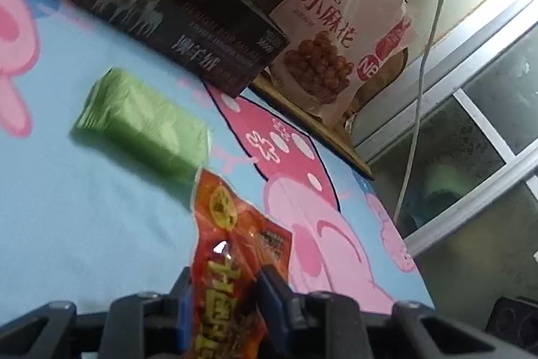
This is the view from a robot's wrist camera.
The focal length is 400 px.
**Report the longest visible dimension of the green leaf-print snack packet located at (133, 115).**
I'd guess 0.080 meters.

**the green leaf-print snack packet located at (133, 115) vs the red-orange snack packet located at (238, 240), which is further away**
The green leaf-print snack packet.

